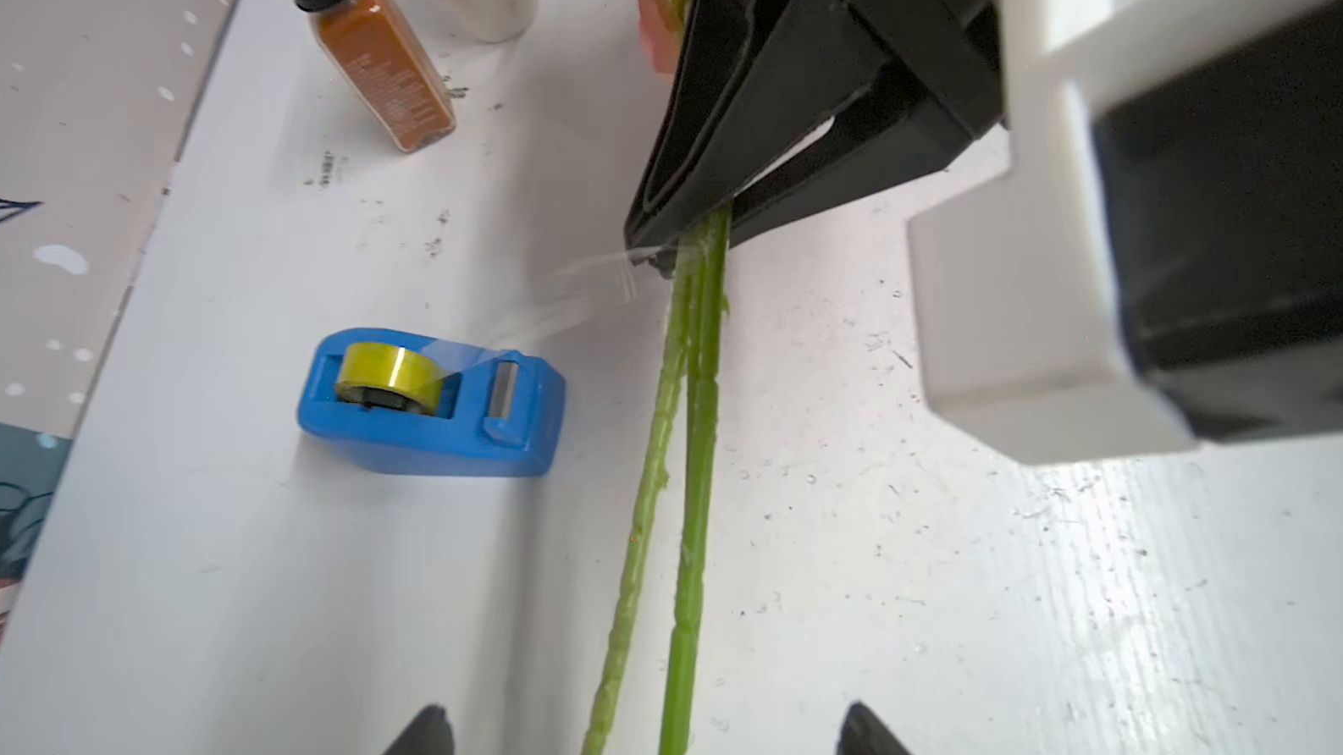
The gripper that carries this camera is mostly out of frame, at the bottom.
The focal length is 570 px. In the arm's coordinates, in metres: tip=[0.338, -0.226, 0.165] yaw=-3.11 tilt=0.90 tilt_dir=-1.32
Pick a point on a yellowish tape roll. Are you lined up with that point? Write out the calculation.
Yellowish tape roll: pixel (384, 377)
Going straight down, the gripper lands at: (737, 692)
Gap right in the picture ≈ -0.139 m
Gap up in the picture ≈ 0.118 m
Picture right, in the arm's axes = (cos(yaw), sin(yaw)) = (cos(-3.11), sin(-3.11)) = (-1.000, -0.032)
Picture up, in the arm's axes = (-sin(yaw), cos(yaw)) = (0.032, -1.000)
Move = gap right × picture right + gap up × picture up = -0.139 × (-1.000, -0.032) + 0.118 × (0.032, -1.000) = (0.143, -0.114) m
Target = tip + move = (0.338, -0.226) + (0.143, -0.114) = (0.481, -0.340) m
Length of the move = √(0.143² + (-0.114)²) = 0.183 m
Lined up (within 0.02 m)? 0.183 ≥ 0.02, so no
